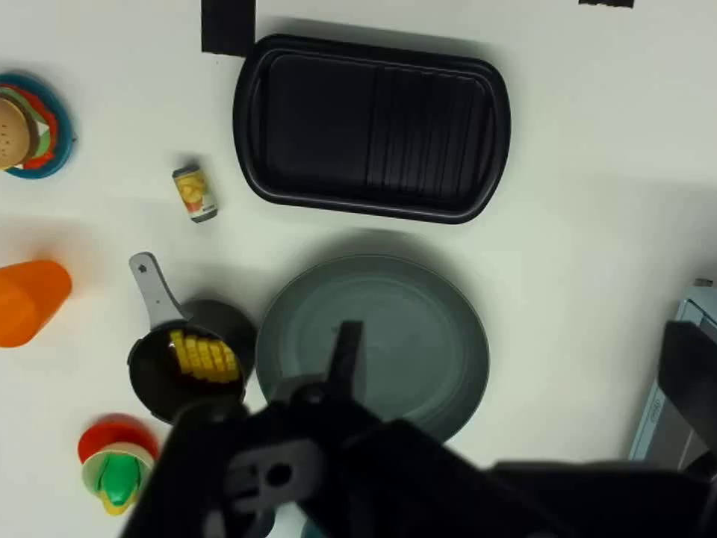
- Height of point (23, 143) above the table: 54 millimetres
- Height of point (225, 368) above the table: 67 millimetres
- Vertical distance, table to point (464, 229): 0 millimetres
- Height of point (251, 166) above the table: 24 millimetres
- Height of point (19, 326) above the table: 52 millimetres
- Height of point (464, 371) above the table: 22 millimetres
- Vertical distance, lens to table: 546 millimetres
